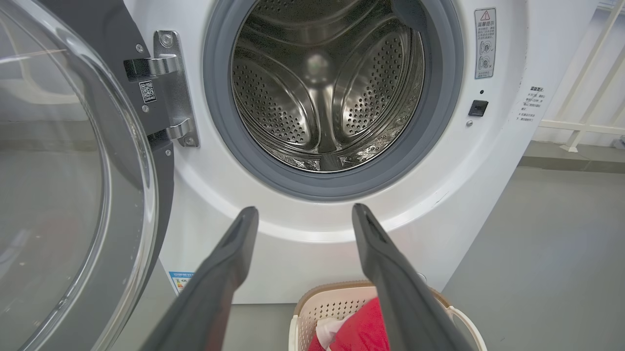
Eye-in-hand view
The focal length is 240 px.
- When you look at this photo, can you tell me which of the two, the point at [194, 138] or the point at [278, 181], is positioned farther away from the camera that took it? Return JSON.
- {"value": "point at [278, 181]"}
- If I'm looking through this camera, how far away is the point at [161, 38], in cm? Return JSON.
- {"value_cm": 23.7}
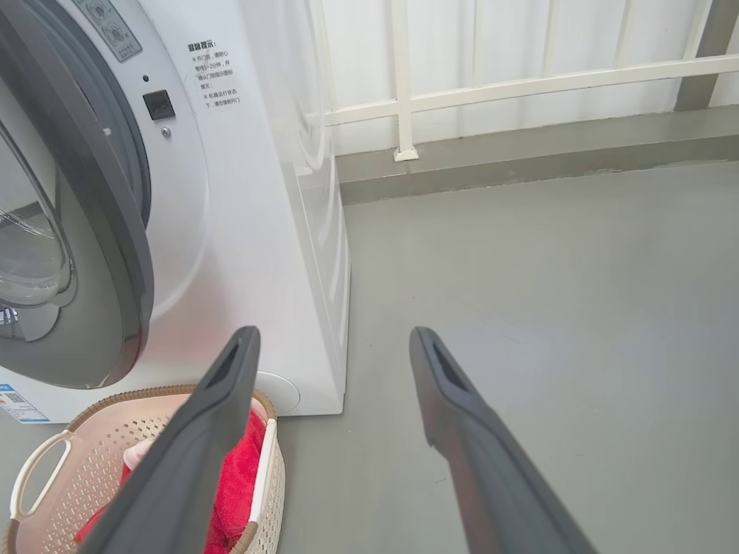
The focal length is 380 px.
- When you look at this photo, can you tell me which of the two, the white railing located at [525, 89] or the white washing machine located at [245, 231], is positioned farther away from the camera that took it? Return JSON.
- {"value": "white railing"}
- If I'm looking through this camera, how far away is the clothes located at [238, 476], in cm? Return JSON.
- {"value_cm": 39.0}
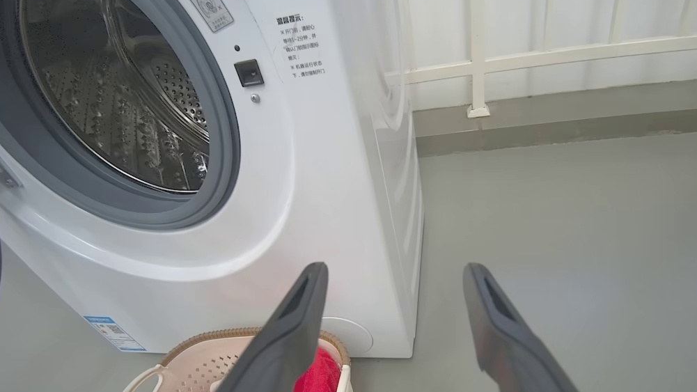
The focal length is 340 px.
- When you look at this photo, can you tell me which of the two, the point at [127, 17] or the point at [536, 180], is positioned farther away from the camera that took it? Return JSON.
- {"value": "point at [536, 180]"}
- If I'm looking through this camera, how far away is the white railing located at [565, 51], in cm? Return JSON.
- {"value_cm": 95.6}
